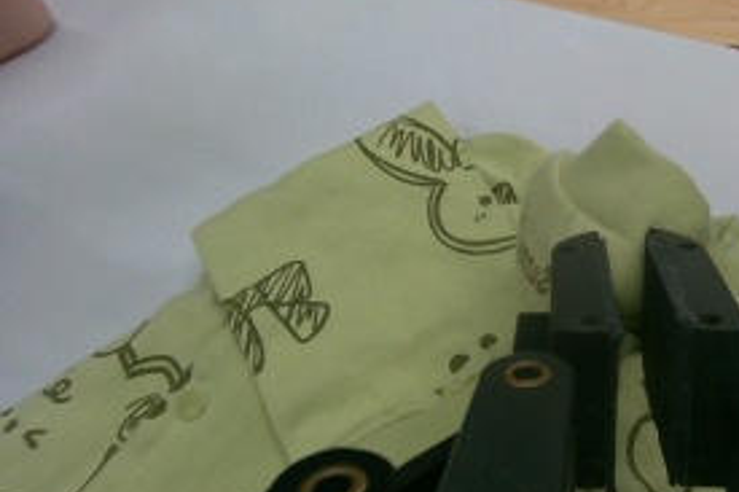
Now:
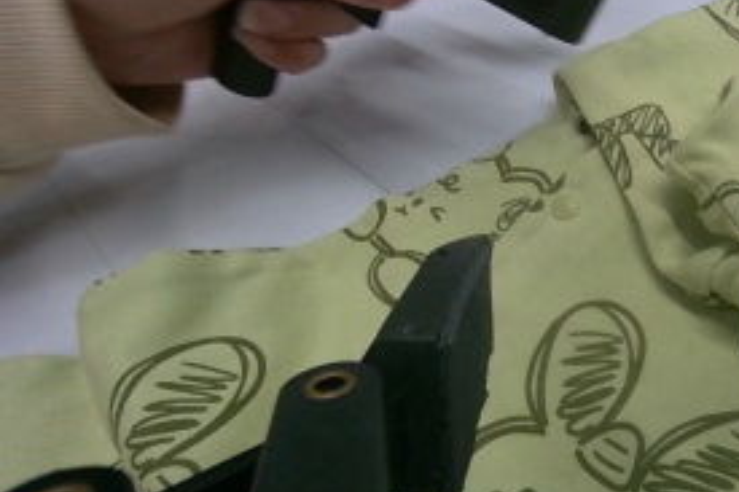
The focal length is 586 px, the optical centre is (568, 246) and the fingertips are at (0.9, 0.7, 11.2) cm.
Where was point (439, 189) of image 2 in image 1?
[43, 402]
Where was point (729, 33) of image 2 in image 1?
[381, 168]
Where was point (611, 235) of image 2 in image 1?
[244, 429]
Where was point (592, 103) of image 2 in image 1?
[226, 273]
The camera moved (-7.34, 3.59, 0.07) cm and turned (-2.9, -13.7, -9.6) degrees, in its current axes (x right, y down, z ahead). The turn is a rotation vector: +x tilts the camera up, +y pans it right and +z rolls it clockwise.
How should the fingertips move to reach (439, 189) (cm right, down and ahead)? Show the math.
Same point in image 1: (43, 402)
Lens distortion: small
With the camera's turn undone = (43, 402) rotated by (2.9, 13.7, 9.6) degrees = (244, 285)
Shift in x = 244 − 439 = -195 px
Pixels from centre = 244 − 568 = -324 px
Depth = (focal length × move right − pixels from centre × move ahead) / shift = (586 × (-7.34) − (-324) × 0.07) / (-195) = (-4301.24 − (-22.68)) / (-195) = -4278.56 / (-195) = 21.9 cm
Right of the camera = (x − centre x) × depth / focal length = (439 − 568) × 21.9 / 586 = -4.8 cm
Down from the camera = (y − centre y) × depth / focal length = (189 − 246) × 21.9 / 586 = -2.1 cm
Offset = (right, down, depth) − fingertips = (-4.8, -2.1, 21.9) − (0.9, 0.7, 11.2) = (-5.7, -2.8, 10.7) cm
Between the fingers? no
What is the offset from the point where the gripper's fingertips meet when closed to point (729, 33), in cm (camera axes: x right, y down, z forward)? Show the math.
Same point in image 1: (381, 168)
Lens distortion: small
With the camera's turn undone = (381, 168) rotated by (2.9, 13.7, 9.6) degrees = (543, 124)
Shift in x = 543 − 729 = -186 px
Pixels from centre = 543 − 568 = -25 px
Depth = (focal length × move right − pixels from centre × move ahead) / shift = (586 × (-7.34) − (-25) × 0.07) / (-186) = (-4301.24 − (-1.75)) / (-186) = -4299.49 / (-186) = 23.1 cm
Right of the camera = (x − centre x) × depth / focal length = (729 − 568) × 23.1 / 586 = 6.3 cm
Down from the camera = (y − centre y) × depth / focal length = (33 − 246) × 23.1 / 586 = -8.4 cm
Offset = (right, down, depth) − fingertips = (6.3, -8.4, 23.1) − (0.9, 0.7, 11.2) = (5.4, -9.1, 11.9) cm
Between the fingers? no
